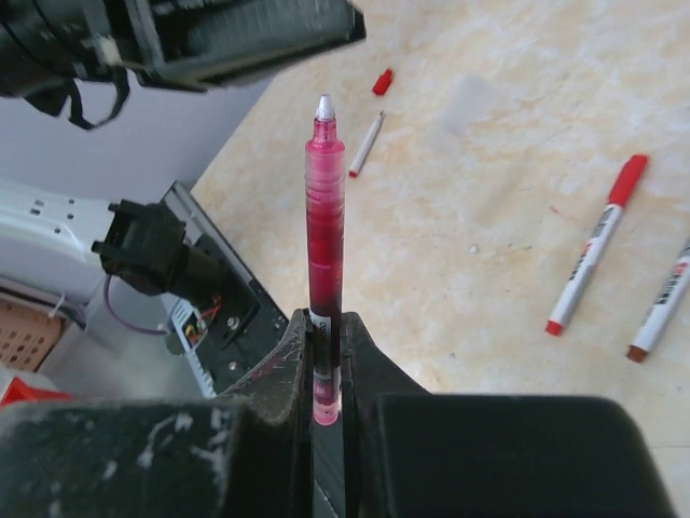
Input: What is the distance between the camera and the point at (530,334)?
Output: I'd estimate 298mm.
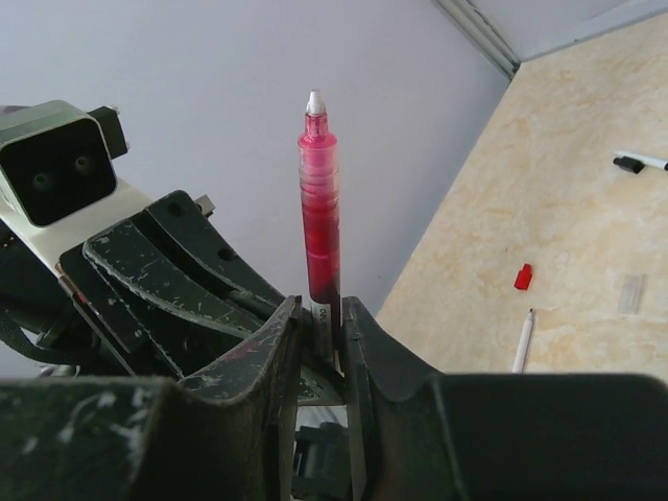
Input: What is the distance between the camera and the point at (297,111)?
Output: I'd estimate 721mm.
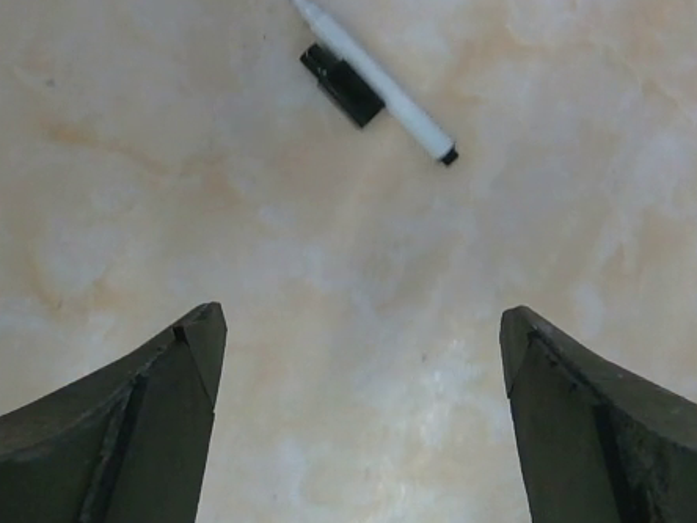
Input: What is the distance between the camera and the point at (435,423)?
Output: I'd estimate 249mm.
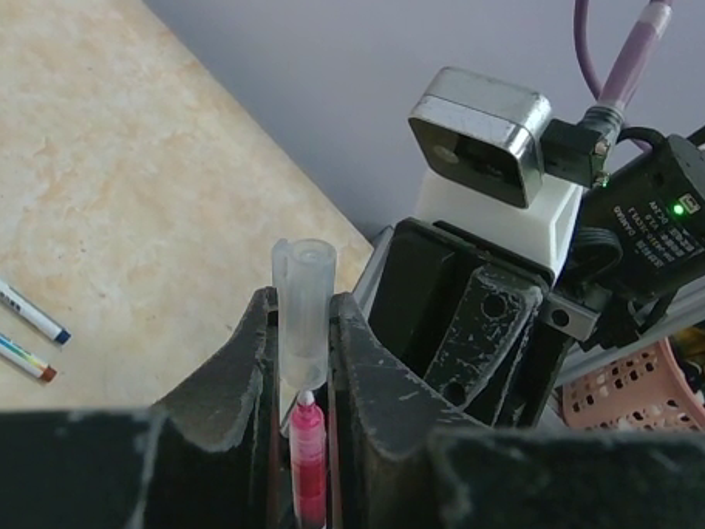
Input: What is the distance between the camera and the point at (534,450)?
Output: I'd estimate 34mm.
